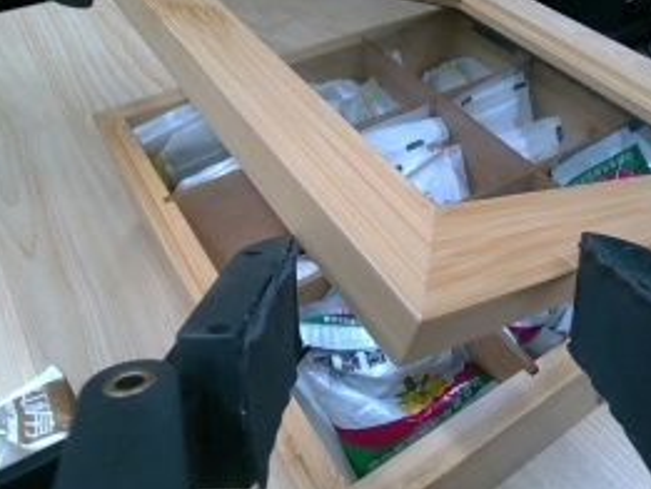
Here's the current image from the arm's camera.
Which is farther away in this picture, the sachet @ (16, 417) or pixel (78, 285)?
pixel (78, 285)

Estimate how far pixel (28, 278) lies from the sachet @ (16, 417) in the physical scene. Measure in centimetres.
10.2

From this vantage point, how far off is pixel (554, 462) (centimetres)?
21.9

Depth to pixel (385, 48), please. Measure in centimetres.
31.0

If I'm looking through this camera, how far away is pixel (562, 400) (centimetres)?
17.7

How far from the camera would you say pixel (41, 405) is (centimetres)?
23.6

